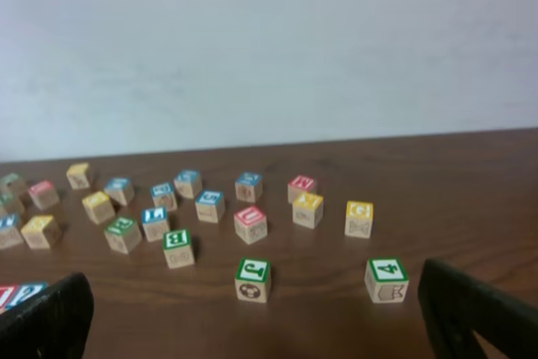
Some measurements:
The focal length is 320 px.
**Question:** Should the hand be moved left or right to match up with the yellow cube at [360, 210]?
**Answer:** right

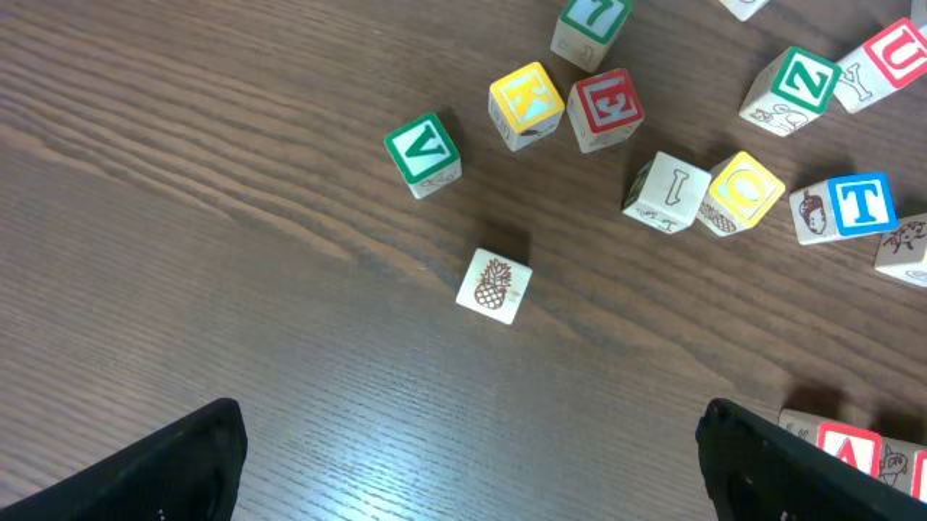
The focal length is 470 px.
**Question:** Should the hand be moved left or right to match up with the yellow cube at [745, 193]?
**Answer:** right

